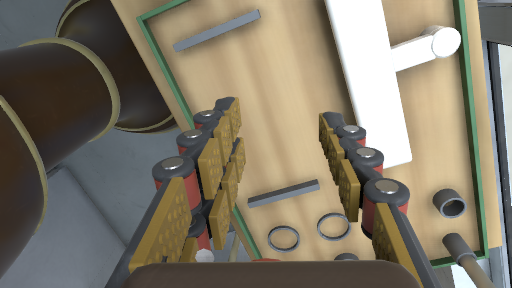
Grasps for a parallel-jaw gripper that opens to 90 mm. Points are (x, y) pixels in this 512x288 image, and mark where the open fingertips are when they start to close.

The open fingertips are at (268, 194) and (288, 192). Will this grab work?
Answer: No

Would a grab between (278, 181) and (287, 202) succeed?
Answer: Yes

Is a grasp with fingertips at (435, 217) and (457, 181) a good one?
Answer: Yes

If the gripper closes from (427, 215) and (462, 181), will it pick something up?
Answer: Yes

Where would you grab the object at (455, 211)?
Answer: [[427, 211], [467, 188]]

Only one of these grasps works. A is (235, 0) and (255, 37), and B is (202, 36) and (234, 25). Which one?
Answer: A

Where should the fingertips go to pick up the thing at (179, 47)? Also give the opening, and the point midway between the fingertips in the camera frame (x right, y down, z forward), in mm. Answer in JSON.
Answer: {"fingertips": [[210, 15], [223, 46]], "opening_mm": 31, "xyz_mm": [-38, -111, 299]}

